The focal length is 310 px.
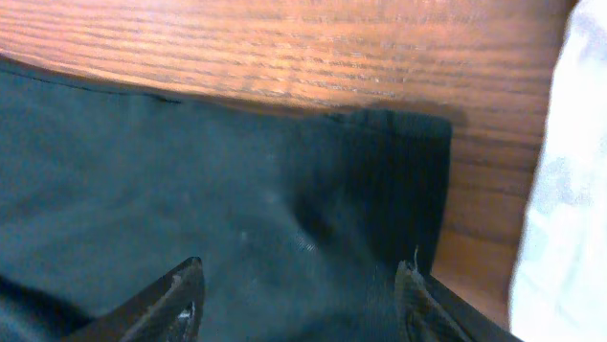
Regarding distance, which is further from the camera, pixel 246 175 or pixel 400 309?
pixel 246 175

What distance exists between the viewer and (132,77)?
0.599 feet

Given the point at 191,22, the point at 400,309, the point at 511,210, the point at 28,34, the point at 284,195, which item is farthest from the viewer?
the point at 28,34

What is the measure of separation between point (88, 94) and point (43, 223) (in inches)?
3.45

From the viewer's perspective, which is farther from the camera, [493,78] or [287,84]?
[287,84]

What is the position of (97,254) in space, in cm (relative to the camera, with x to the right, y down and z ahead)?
(-12.0, 4.8, 17.8)

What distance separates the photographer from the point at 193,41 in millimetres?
170

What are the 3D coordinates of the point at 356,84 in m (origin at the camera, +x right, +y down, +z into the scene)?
(0.023, -0.038, 0.137)

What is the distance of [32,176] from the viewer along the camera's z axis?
0.668 ft

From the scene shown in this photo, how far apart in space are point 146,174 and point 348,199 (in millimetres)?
114

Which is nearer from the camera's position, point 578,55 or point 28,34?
point 578,55

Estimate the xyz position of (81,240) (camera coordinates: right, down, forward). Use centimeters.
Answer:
(-13.2, 4.2, 18.3)

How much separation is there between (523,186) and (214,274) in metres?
0.14

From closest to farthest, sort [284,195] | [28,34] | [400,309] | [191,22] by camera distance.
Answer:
1. [400,309]
2. [284,195]
3. [191,22]
4. [28,34]

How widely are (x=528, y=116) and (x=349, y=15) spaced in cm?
8.4

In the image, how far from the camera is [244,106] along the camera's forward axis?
155 millimetres

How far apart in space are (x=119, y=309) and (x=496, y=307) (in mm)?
120

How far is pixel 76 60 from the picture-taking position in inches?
7.90

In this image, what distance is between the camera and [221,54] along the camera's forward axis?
163 millimetres

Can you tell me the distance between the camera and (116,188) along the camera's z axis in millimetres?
178

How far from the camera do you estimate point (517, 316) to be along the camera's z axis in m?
0.11

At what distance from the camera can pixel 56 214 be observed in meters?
0.19

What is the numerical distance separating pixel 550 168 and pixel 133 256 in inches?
7.73
